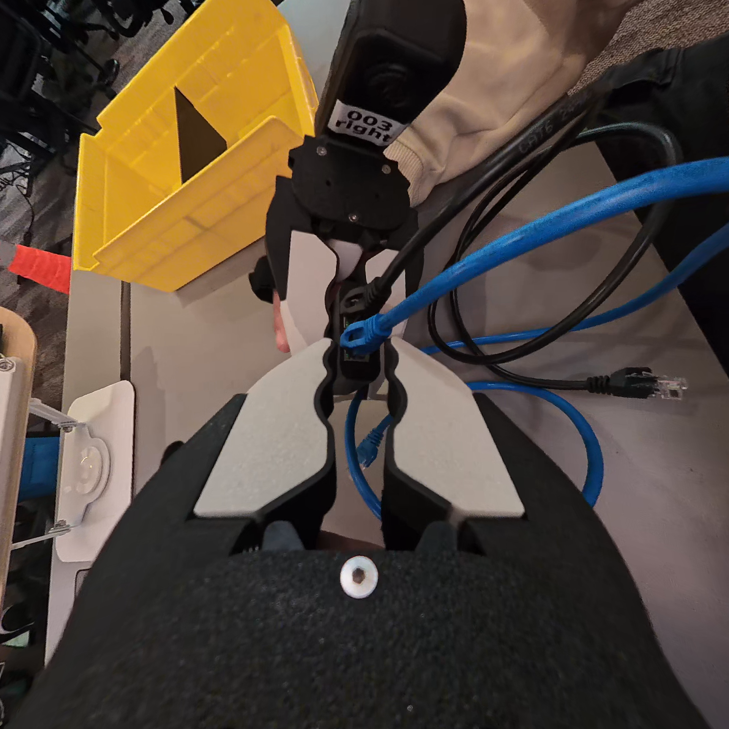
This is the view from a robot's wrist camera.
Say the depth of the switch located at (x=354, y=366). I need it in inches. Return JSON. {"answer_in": 5.7}
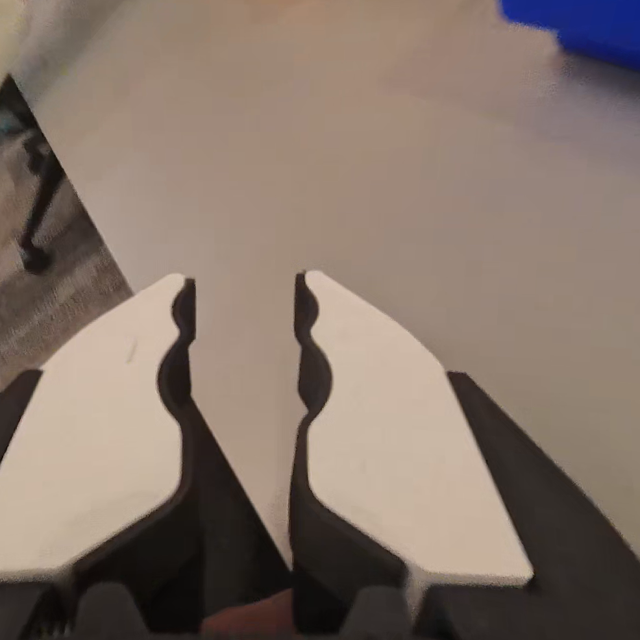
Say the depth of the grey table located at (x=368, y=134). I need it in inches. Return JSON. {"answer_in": 8.6}
